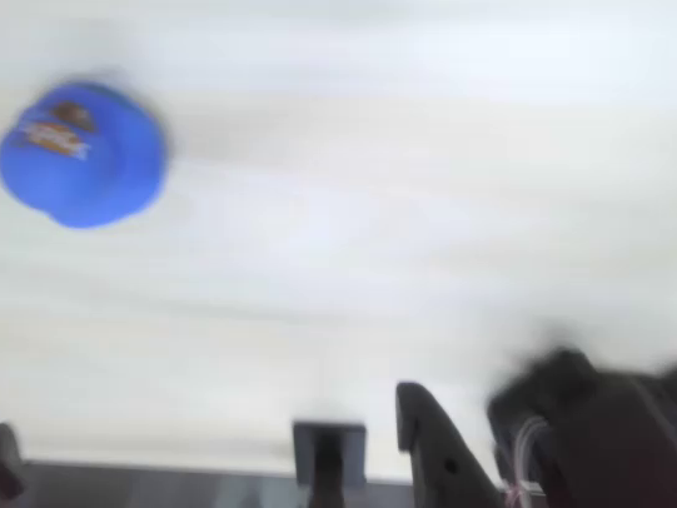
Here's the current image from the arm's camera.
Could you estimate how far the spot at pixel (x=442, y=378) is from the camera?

Approximately 258 mm

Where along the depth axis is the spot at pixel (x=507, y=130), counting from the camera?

Approximately 198 mm

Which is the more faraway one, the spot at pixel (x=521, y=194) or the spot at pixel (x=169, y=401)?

The spot at pixel (x=169, y=401)

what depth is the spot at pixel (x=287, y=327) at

Approximately 247 mm

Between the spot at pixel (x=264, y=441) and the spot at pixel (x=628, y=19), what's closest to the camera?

The spot at pixel (x=628, y=19)

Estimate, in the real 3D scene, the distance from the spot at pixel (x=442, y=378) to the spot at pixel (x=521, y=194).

Approximately 115 mm

